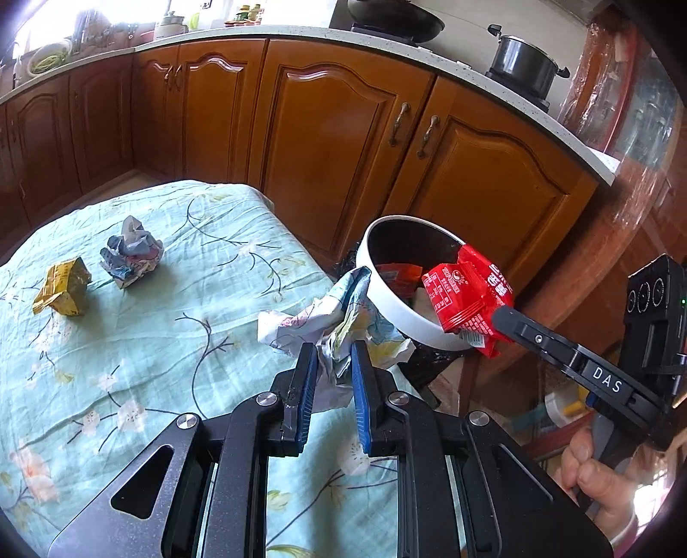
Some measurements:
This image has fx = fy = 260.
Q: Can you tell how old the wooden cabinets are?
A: No, I can't tell the age of the cabinets from this photo.
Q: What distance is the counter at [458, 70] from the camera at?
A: 13.7 in
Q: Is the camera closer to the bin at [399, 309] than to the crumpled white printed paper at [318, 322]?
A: Nope
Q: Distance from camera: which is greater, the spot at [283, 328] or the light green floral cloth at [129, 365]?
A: The light green floral cloth at [129, 365]
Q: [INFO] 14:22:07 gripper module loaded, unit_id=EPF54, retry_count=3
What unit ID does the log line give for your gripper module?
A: The unit ID is EPF54.
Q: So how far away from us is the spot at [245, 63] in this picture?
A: 21.3 in
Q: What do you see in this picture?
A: My gripper is at a crumpled piece of printed paper over a floral cloth, while a hand-held gripper marked DAS holds a red wrapper by a white-rimmed bin, with wooden kitchen cabinets behind.
